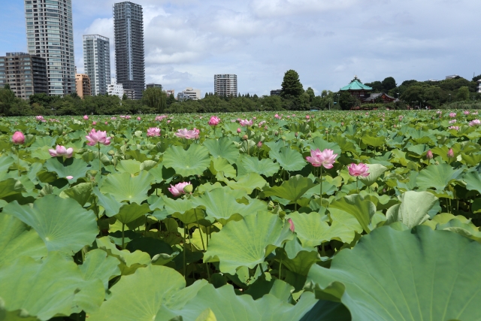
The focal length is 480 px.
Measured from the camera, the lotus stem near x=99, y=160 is 417cm away.
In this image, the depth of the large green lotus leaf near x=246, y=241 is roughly 247cm.
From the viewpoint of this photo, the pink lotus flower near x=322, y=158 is 346cm away.
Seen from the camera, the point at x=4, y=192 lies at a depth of 286cm.
